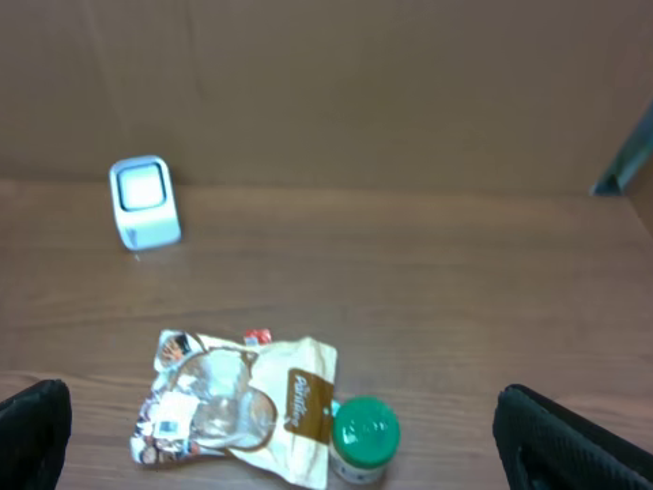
Input: From the fingertips, how far forward (along the gripper axis) is the beige snack bag near [240, 400], in centimeters? A rough figure will do. Format: JSON
Output: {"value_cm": 30}
Input: left or right of the jaws: the beige snack bag near [240, 400]
Format: JSON
Output: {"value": "left"}
